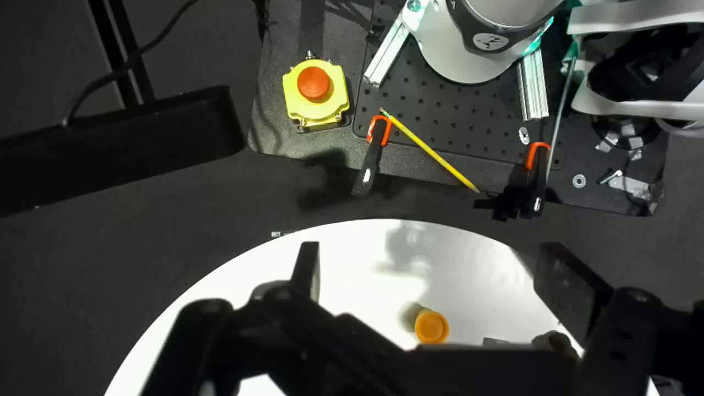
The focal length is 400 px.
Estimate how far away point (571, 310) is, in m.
0.134
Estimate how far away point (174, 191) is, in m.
1.499
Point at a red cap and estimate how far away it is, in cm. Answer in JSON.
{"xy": [314, 80], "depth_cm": 53.4}
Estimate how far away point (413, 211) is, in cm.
150.8
